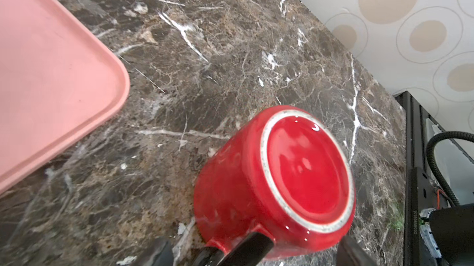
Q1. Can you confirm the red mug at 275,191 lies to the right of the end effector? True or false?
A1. true

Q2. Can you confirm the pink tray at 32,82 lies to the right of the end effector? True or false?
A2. false

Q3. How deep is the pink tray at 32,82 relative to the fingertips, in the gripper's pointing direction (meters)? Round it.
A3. roughly 0.08 m

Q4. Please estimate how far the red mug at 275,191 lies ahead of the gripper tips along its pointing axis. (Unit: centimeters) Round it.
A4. roughly 2 cm

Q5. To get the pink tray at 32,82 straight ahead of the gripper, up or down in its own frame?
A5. up

